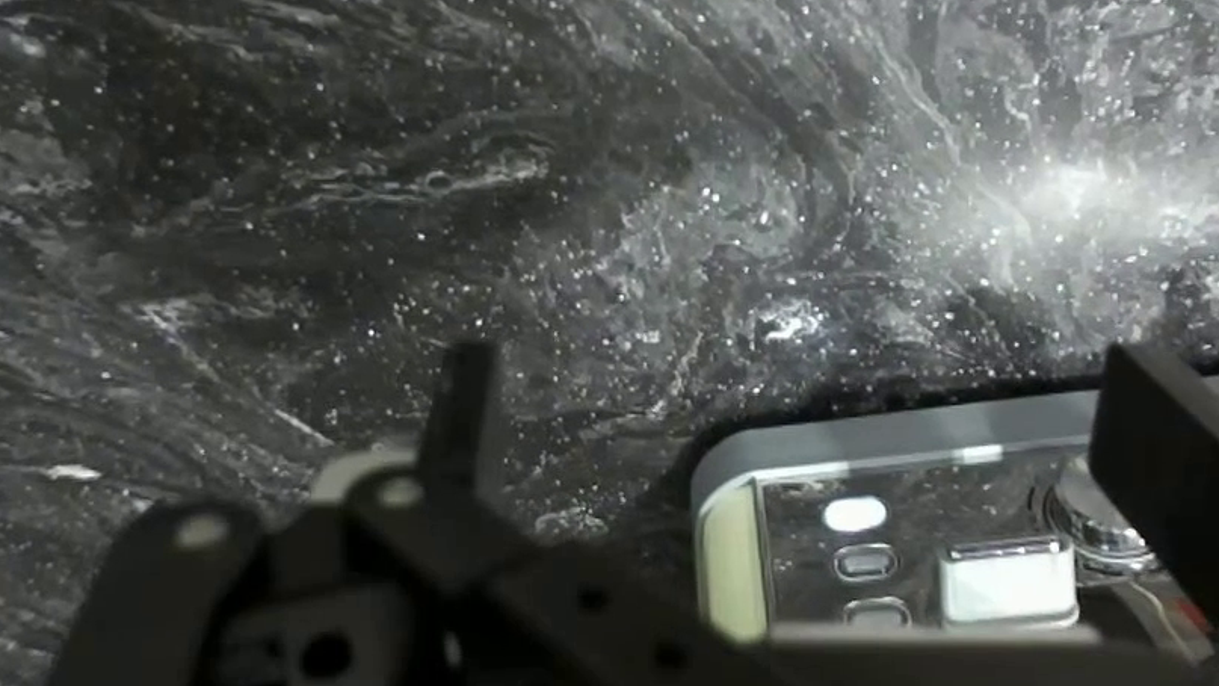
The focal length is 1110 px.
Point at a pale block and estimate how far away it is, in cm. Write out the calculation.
Position in the image: (1008, 584)
Opposite edges: (938, 587), (1075, 579)
Span in the image = √((1075 - 938)² + (587 - 579)²) = 137 px
Physical span ≈ 3.3 cm
Depth = focal length × physical span / span in the image = 1110 × 3.3 / 137 = 26.7 cm
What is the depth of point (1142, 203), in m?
0.300
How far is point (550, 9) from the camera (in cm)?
27.7
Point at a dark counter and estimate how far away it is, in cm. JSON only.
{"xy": [290, 92], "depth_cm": 29.3}
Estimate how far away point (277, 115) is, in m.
0.297
